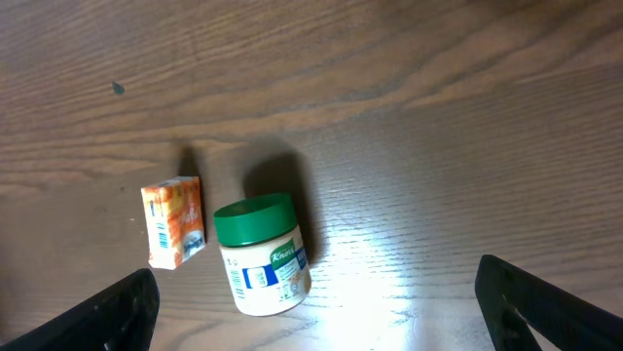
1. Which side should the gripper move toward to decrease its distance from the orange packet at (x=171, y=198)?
left
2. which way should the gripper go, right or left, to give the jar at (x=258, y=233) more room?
right
